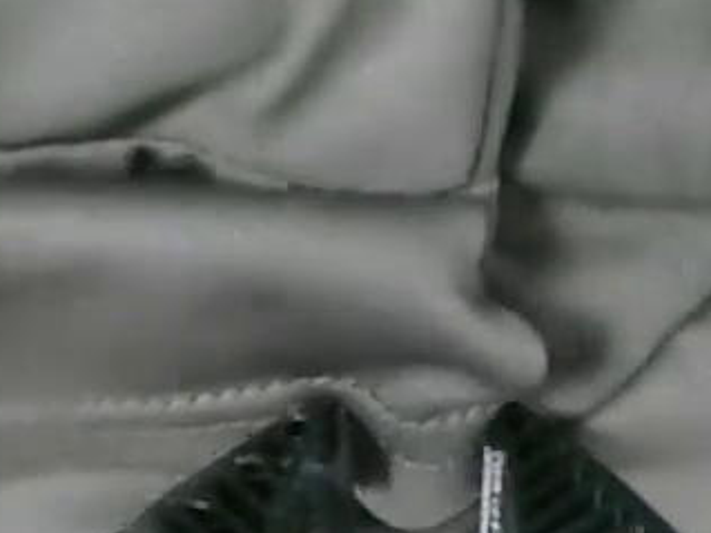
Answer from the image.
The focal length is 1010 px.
Q1. Give me the range from the camera to pixel (23, 110). Reply in plain English.
A1. Depth: 12.0 centimetres.

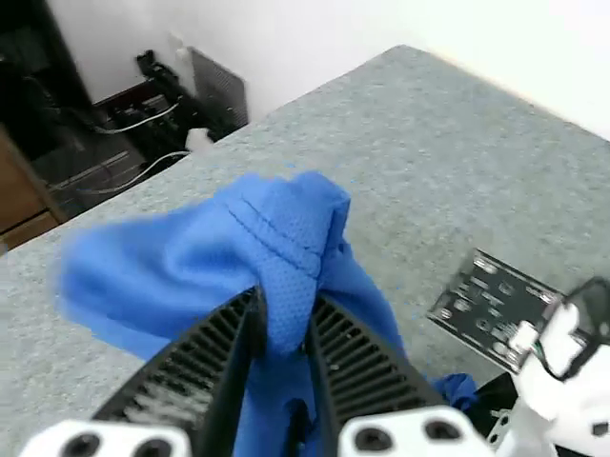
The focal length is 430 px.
Q2. Give me the range from the camera to pixel (360, 380). Reply in plain English.
A2. Depth: 9.2 centimetres.

